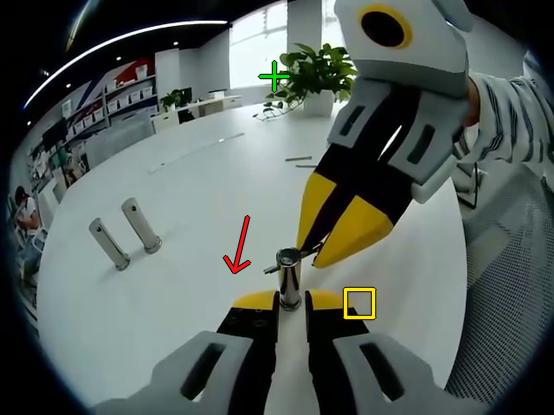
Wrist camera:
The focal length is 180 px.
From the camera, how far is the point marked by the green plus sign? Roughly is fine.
In this image, the depth of the point marked by the green plus sign is roughly 25 inches.
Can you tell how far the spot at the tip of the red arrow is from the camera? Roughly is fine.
The spot at the tip of the red arrow lies at roughly 6 inches from the camera.
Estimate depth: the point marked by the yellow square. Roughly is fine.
The z-distance from the camera to the point marked by the yellow square is 5 inches.
